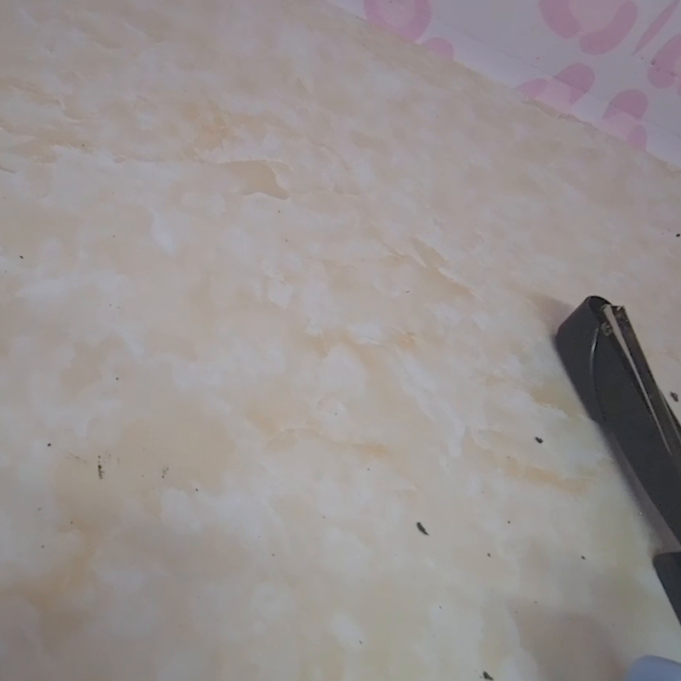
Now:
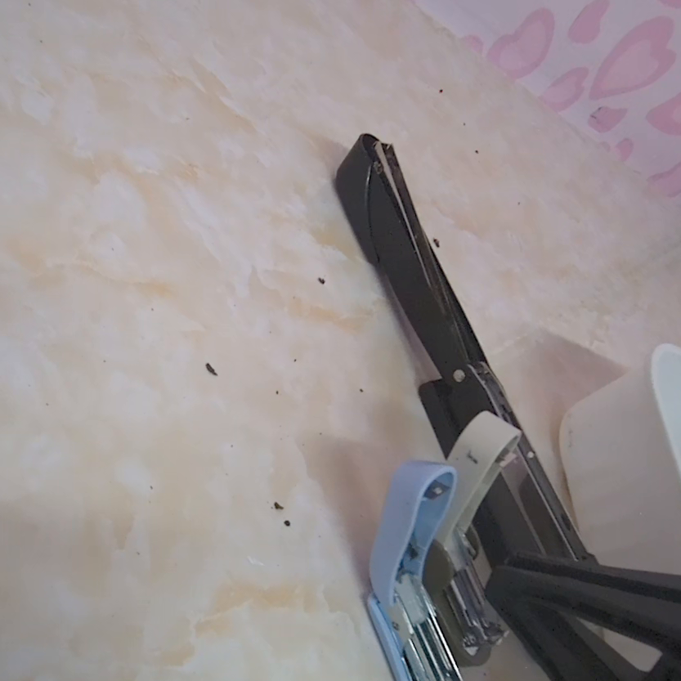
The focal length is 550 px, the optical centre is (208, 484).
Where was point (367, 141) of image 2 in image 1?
[595, 303]
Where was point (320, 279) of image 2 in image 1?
[538, 438]
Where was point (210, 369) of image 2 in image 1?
[421, 528]
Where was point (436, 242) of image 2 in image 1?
[674, 397]
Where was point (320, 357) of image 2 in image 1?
[536, 520]
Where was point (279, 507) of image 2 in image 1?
[488, 677]
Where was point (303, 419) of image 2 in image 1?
[516, 585]
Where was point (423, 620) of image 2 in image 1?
out of view
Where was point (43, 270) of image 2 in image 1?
[277, 434]
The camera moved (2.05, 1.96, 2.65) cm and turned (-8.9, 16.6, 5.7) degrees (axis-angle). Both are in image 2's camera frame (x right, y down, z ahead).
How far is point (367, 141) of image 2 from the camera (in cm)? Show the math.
In image 1: (595, 303)
Lens distortion: small, but non-square pixels can throw off triangulation
Depth: about 31.4 cm
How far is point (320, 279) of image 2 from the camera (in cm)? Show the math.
In image 1: (538, 438)
Lens distortion: small, but non-square pixels can throw off triangulation
Depth: about 29.9 cm
